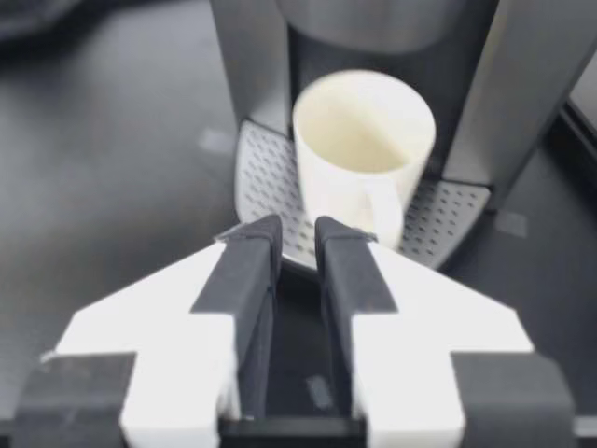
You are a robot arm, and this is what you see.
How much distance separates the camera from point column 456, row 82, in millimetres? 359 millimetres or so.
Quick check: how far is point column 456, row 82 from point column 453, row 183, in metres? Somewhere around 0.084 metres.
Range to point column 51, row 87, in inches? About 20.2 inches.
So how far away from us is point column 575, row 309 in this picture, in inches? Roughly 15.9 inches from the viewpoint.
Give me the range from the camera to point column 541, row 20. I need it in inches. Estimated at 11.8 inches.
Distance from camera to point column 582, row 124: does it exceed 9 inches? Yes.
